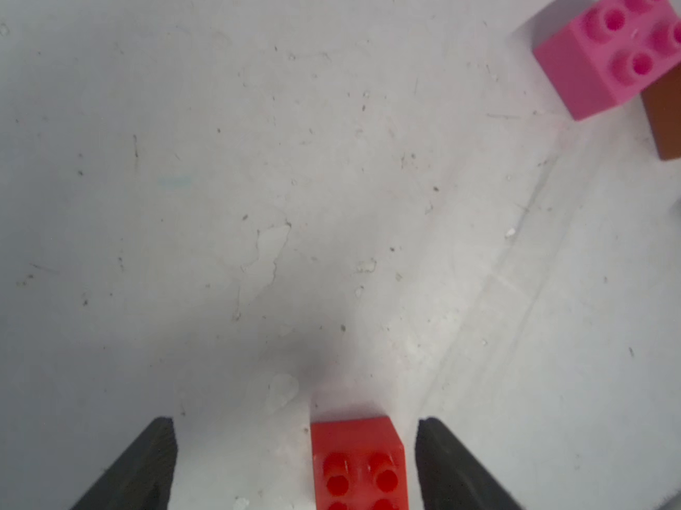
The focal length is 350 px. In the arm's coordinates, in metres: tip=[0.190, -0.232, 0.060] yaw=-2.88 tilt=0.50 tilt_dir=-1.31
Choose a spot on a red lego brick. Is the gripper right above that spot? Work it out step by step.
Red lego brick: at (357, 451)
Where the gripper would land: (300, 382)
Offset right in the picture ≈ 0.019 m
Offset up in the picture ≈ -0.018 m
Picture right, in the arm's axes = (cos(yaw), sin(yaw)) = (cos(-2.88), sin(-2.88)) = (-0.966, -0.259)
Picture up, in the arm's axes = (-sin(yaw), cos(yaw)) = (0.259, -0.966)
Move = offset right × picture right + offset up × picture up = 0.019 × (-0.966, -0.259) + (-0.018) × (0.259, -0.966) = (-0.023, 0.012) m
Goal = tip + move = (0.190, -0.232) + (-0.023, 0.012) = (0.167, -0.220) m
Length of the move = √((-0.023)² + 0.012²) = 0.026 m
Lined up (within 0.02 m)? 0.026 ≥ 0.02, so no
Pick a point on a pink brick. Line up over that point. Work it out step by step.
Pink brick: at (629, 39)
Where the gripper would land: (300, 382)
Offset right in the picture ≈ 0.111 m
Offset up in the picture ≈ 0.113 m
Picture right, in the arm's axes = (cos(yaw), sin(yaw)) = (cos(-2.88), sin(-2.88)) = (-0.966, -0.259)
Picture up, in the arm's axes = (-sin(yaw), cos(yaw)) = (0.259, -0.966)
Move = offset right × picture right + offset up × picture up = 0.111 × (-0.966, -0.259) + 0.113 × (0.259, -0.966) = (-0.078, -0.138) m
Goal = tip + move = (0.190, -0.232) + (-0.078, -0.138) = (0.112, -0.370) m
Length of the move = √((-0.078)² + (-0.138)²) = 0.159 m
Lined up already (within 0.02 m)? 0.159 ≥ 0.02, so no
